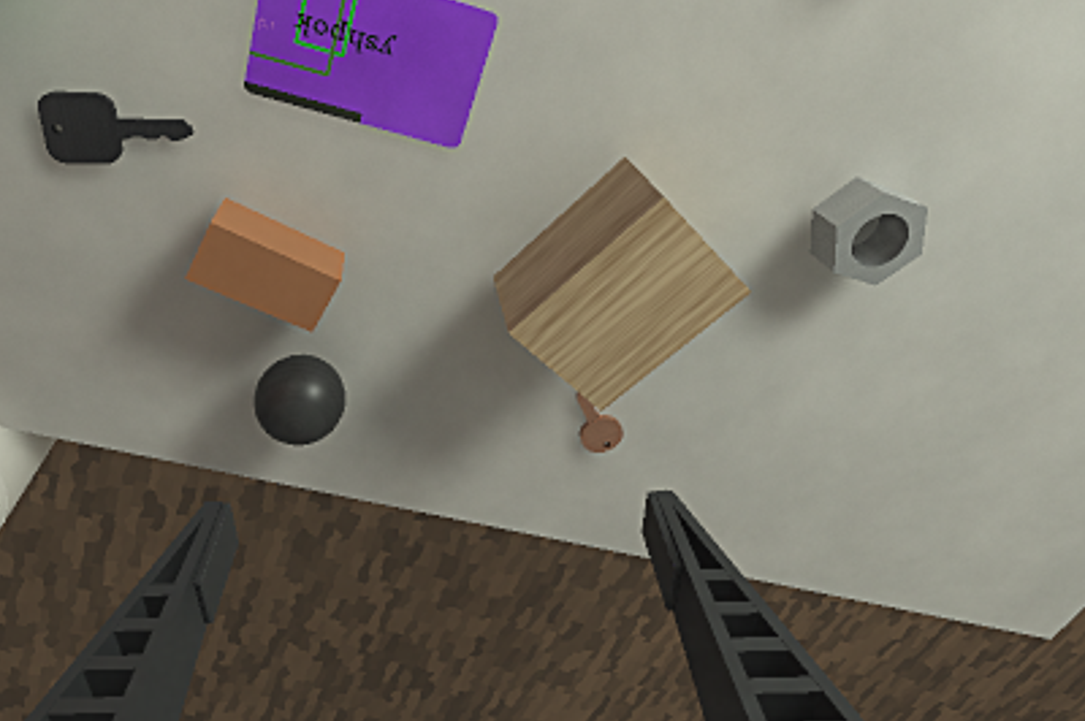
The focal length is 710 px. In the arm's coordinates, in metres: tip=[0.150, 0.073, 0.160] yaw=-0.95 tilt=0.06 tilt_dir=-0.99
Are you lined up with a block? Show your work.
Block: pixel (267, 266)
Going straight down, the gripper lands at: (411, 154)
Offset right in the picture ≈ -0.058 m
Offset up in the picture ≈ -0.035 m
Picture right, in the arm's axes = (cos(yaw), sin(yaw)) = (cos(-0.95), sin(-0.95)) = (0.582, -0.813)
Picture up, in the arm's axes = (-sin(yaw), cos(yaw)) = (0.813, 0.582)
Move = offset right * picture right + offset up * picture up = -0.058 * (0.582, -0.813) + (-0.035) * (0.813, 0.582) = (-0.062, 0.027) m
Goal = tip + move = (0.150, 0.073) + (-0.062, 0.027) = (0.088, 0.100) m
Length of the move = sqrt((-0.062)^2 + 0.027^2) = 0.068 m
Lined up (within 0.02 m)? 0.068 >= 0.02, so no
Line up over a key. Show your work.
Key: pixel (96, 128)
Going straight down, the gripper lands at: (411, 154)
Offset right in the picture ≈ -0.118 m
Offset up in the picture ≈ 0.017 m
Picture right, in the arm's axes = (cos(yaw), sin(yaw)) = (cos(-0.95), sin(-0.95)) = (0.582, -0.813)
Picture up, in the arm's axes = (-sin(yaw), cos(yaw)) = (0.813, 0.582)
Move = offset right * picture right + offset up * picture up = -0.118 * (0.582, -0.813) + 0.017 * (0.813, 0.582) = (-0.055, 0.106) m
Goal = tip + move = (0.150, 0.073) + (-0.055, 0.106) = (0.095, 0.179) m
Length of the move = sqrt((-0.055)^2 + 0.106^2) = 0.119 m
Lined up to begin with (within 0.02 m)? 0.119 >= 0.02, so no
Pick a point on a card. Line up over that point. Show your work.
Card: pixel (367, 47)
Going straight down, the gripper lands at: (411, 154)
Offset right in the picture ≈ -0.014 m
Offset up in the picture ≈ 0.043 m
Picture right, in the arm's axes = (cos(yaw), sin(yaw)) = (cos(-0.95), sin(-0.95)) = (0.582, -0.813)
Picture up, in the arm's axes = (-sin(yaw), cos(yaw)) = (0.813, 0.582)
Move = offset right * picture right + offset up * picture up = -0.014 * (0.582, -0.813) + 0.043 * (0.813, 0.582) = (0.027, 0.036) m
Goal = tip + move = (0.150, 0.073) + (0.027, 0.036) = (0.177, 0.109) m
Length of the move = sqrt(0.027^2 + 0.036^2) = 0.045 m
Lined up to begin with (within 0.02 m)? 0.045 >= 0.02, so no
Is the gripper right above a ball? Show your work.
Ball: pixel (299, 399)
Going straight down, the gripper lands at: (411, 154)
Offset right in the picture ≈ -0.051 m
Offset up in the picture ≈ -0.092 m
Picture right, in the arm's axes = (cos(yaw), sin(yaw)) = (cos(-0.95), sin(-0.95)) = (0.582, -0.813)
Picture up, in the arm's axes = (-sin(yaw), cos(yaw)) = (0.813, 0.582)
Move = offset right * picture right + offset up * picture up = -0.051 * (0.582, -0.813) + (-0.092) * (0.813, 0.582) = (-0.104, -0.012) m
Goal = tip + move = (0.150, 0.073) + (-0.104, -0.012) = (0.046, 0.061) m
Length of the move = sqrt((-0.104)^2 + (-0.012)^2) = 0.105 m
Lined up (within 0.02 m)? 0.105 >= 0.02, so no
